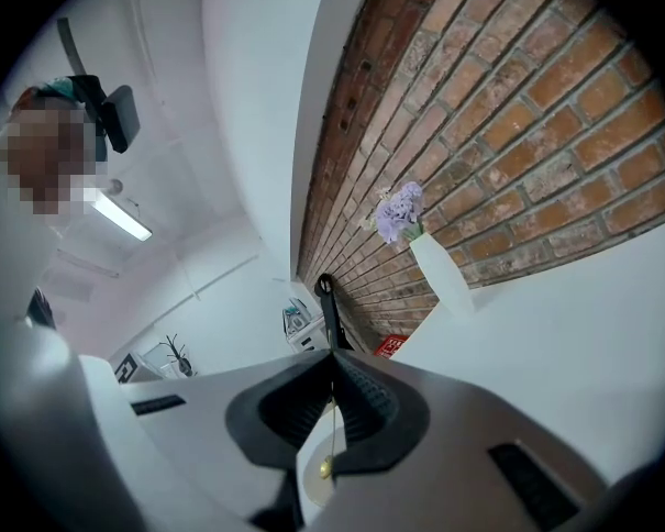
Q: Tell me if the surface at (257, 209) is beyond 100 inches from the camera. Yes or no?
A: No
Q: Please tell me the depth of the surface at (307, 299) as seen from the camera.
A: 260.2 centimetres
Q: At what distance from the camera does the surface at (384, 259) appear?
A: 66.8 centimetres
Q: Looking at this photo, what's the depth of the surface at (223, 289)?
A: 238.5 centimetres
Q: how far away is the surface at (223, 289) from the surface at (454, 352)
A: 292.5 centimetres
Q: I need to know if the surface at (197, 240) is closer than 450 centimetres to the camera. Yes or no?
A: Yes
